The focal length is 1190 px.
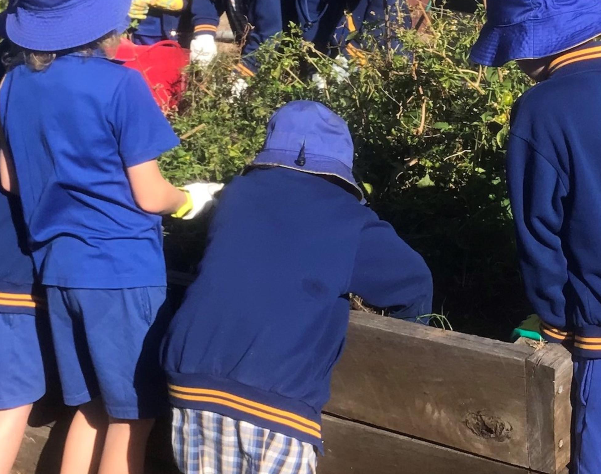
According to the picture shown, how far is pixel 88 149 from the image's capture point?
9.41 feet

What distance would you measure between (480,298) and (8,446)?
1.39 m

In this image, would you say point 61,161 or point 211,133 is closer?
point 61,161

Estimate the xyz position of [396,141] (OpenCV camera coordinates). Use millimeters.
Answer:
(291, -291, 3610)

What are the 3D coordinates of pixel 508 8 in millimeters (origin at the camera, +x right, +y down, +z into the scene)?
(449, -493, 2558)

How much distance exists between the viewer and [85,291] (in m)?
2.97

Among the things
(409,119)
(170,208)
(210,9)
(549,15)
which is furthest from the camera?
(210,9)

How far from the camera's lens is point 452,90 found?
3.49 metres

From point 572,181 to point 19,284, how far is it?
149cm

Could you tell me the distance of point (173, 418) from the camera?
275cm

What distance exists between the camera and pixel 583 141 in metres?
2.44

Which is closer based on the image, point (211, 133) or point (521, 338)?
point (521, 338)

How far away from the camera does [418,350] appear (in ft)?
9.09

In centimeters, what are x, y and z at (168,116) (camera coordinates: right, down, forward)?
(-45, -41, 415)

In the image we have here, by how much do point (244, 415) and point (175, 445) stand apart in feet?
0.69

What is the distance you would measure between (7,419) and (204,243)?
0.76m

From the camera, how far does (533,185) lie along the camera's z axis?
2.50m

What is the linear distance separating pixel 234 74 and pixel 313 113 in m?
1.59

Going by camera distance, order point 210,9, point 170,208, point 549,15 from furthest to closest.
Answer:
point 210,9
point 170,208
point 549,15

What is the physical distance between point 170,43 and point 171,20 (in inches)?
31.8

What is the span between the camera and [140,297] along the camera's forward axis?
3.02 metres

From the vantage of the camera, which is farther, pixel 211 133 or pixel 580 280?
pixel 211 133

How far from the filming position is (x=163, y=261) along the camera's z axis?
121 inches
